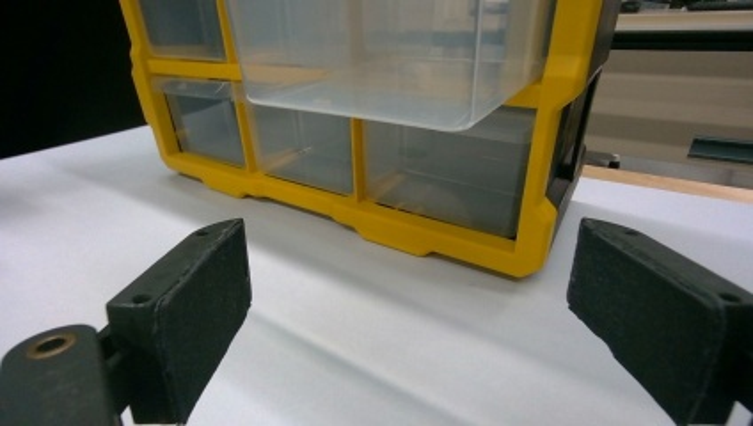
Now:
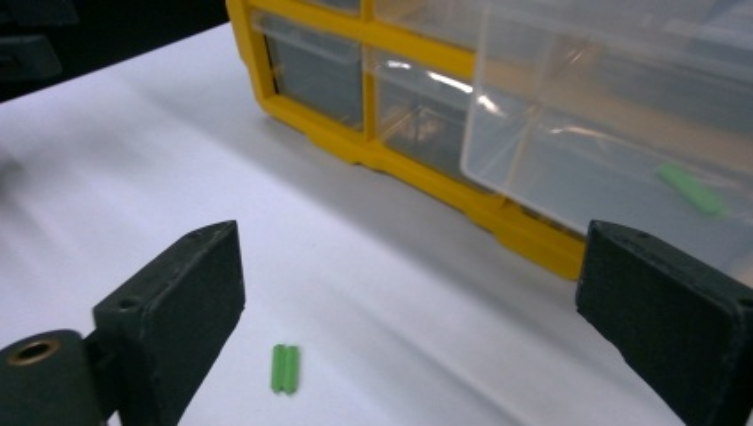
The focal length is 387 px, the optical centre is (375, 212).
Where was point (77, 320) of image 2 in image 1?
out of view
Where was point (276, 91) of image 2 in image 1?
[179, 149]
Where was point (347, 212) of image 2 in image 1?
hidden
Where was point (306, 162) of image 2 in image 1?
[199, 201]
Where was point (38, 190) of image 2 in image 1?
out of view
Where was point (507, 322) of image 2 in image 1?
[358, 291]
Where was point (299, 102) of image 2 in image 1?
[198, 155]
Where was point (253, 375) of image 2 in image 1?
hidden
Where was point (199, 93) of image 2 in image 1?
[115, 165]
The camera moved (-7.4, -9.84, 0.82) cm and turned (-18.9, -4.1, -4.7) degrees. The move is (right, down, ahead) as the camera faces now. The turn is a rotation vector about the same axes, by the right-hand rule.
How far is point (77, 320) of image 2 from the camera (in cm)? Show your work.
Same point in image 1: out of view, so can't triangulate
Depth ≈ 23.8 cm
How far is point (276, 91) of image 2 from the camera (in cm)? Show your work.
Same point in image 1: (179, 149)
Lens distortion: small
With the camera's turn undone = (179, 149) rotated by (18.9, 4.1, 4.7) degrees = (203, -7)
Shift in y = -7 − 91 = -98 px
Pixels from centre = -7 − 212 = -219 px
Depth = (focal length × move down − pixels from centre × move ahead) / shift = (387 × (-9.84) − (-219) × 0.82) / (-98) = (-3808.08 − (-179.58)) / (-98) = -3628.5 / (-98) = 37.0 cm
